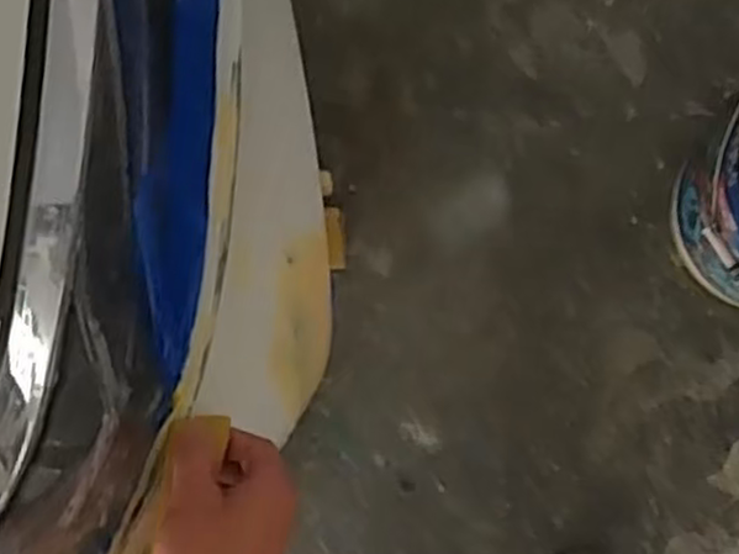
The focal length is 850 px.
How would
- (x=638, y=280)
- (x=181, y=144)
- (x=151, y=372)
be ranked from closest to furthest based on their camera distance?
(x=151, y=372)
(x=181, y=144)
(x=638, y=280)

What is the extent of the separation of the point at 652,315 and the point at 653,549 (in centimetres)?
31.5

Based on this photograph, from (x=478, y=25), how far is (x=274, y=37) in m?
0.58

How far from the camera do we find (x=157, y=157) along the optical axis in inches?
20.57

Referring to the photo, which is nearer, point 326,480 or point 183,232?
point 183,232

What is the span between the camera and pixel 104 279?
0.44m

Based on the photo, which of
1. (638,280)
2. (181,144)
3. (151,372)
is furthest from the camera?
(638,280)

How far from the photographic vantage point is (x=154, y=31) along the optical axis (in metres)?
0.54

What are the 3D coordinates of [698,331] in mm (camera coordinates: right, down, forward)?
(455, 74, 1132)

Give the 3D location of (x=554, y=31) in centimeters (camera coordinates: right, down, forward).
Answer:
(24.5, -32.3, 112.6)

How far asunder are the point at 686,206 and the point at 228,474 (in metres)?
0.78

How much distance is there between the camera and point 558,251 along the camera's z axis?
1.10 metres

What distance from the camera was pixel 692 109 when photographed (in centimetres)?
110.4

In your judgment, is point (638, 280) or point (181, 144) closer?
point (181, 144)

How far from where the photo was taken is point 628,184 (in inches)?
43.16

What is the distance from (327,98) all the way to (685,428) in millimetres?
641

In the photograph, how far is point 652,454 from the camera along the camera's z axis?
1.08 m

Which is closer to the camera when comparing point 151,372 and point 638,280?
point 151,372

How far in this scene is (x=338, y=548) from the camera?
109.6 centimetres

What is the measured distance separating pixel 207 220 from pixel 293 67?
0.587 ft

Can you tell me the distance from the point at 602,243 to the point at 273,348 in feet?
1.99

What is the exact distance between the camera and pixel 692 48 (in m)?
1.12

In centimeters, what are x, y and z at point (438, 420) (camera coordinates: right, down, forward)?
(9.1, 18.8, 110.8)
